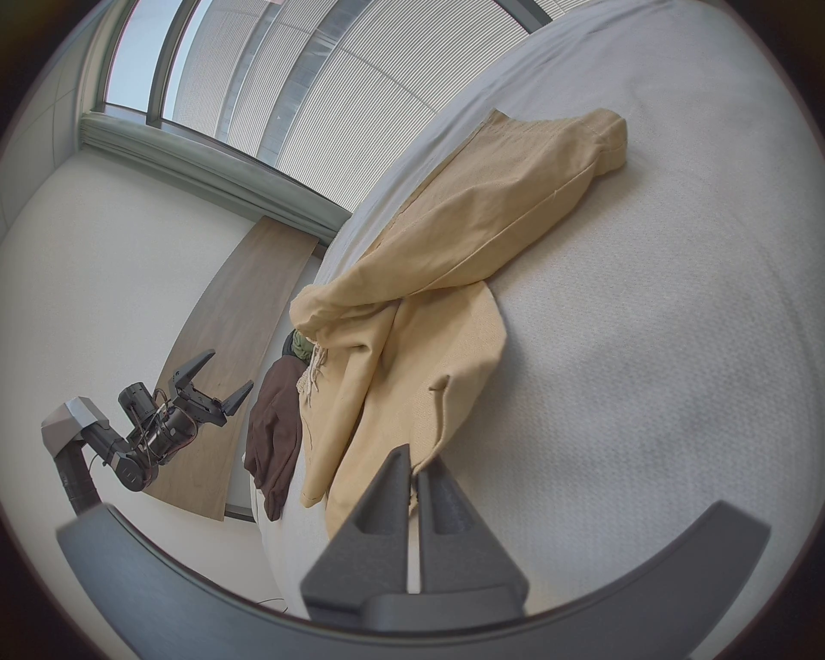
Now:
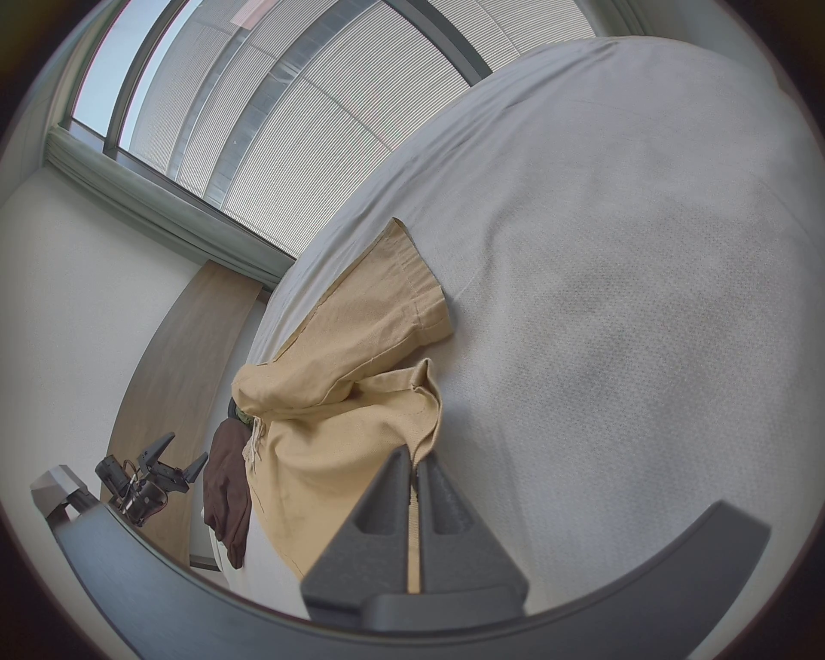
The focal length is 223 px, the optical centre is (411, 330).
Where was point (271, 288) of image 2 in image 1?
[329, 239]
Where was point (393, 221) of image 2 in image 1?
[494, 111]
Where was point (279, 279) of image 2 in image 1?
[336, 233]
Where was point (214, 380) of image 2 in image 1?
[269, 328]
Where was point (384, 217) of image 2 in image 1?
[475, 122]
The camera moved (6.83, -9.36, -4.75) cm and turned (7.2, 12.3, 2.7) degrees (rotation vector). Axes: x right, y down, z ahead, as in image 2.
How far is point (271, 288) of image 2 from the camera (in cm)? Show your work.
Same point in image 1: (329, 239)
Lens distortion: too large to triangulate
Depth: about 126.2 cm
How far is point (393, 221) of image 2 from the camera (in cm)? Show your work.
Same point in image 1: (494, 111)
Lens distortion: too large to triangulate
Depth: about 28.2 cm
